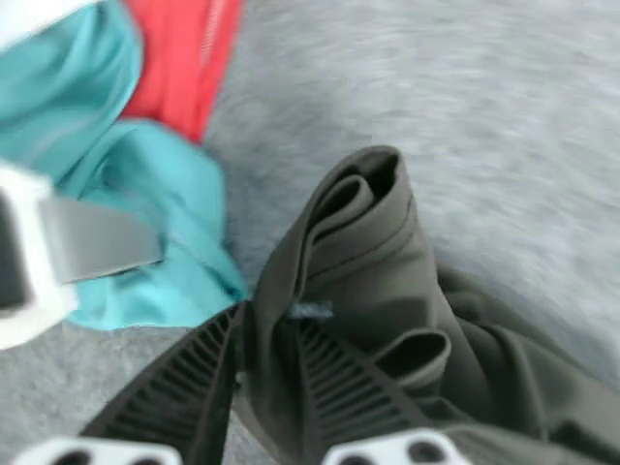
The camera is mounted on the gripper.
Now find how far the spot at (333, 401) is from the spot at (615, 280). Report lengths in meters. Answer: 0.170
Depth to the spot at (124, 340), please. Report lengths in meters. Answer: 0.218
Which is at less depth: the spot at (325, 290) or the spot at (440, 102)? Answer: spot at (325, 290)
